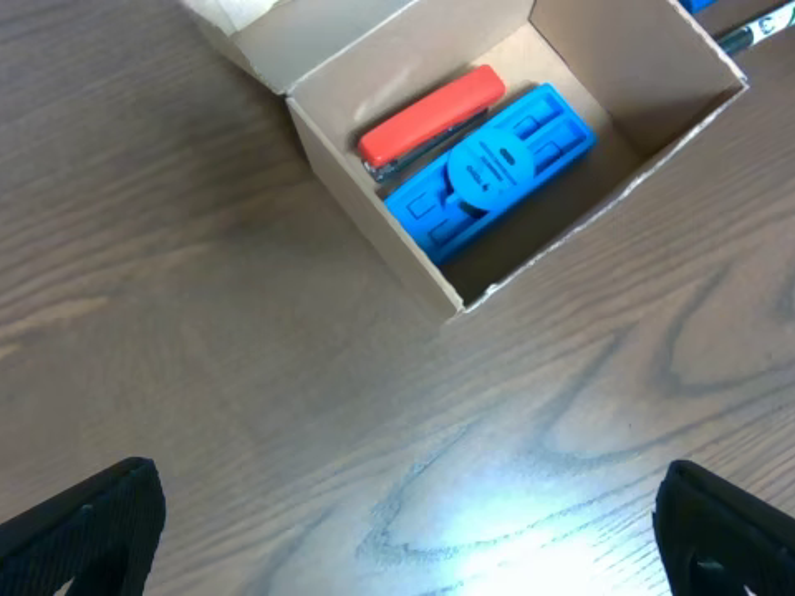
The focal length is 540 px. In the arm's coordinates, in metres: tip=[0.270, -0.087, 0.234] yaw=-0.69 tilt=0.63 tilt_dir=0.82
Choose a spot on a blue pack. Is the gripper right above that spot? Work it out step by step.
Blue pack: at (527, 143)
Where the gripper would land: (386, 420)
Gap right in the picture ≈ 0.087 m
Gap up in the picture ≈ 0.174 m
Picture right, in the arm's axes = (cos(yaw), sin(yaw)) = (cos(-0.69), sin(-0.69)) = (0.771, -0.637)
Picture up, in the arm's axes = (-sin(yaw), cos(yaw)) = (0.637, 0.771)
Move = gap right · picture right + gap up · picture up = 0.087 · (0.771, -0.637) + 0.174 · (0.637, 0.771) = (0.178, 0.079) m
Goal = tip + move = (0.270, -0.087) + (0.178, 0.079) = (0.448, -0.008) m
Length of the move = √(0.178² + 0.079²) = 0.195 m
Lined up (within 0.02 m)? 0.195 ≥ 0.02, so no
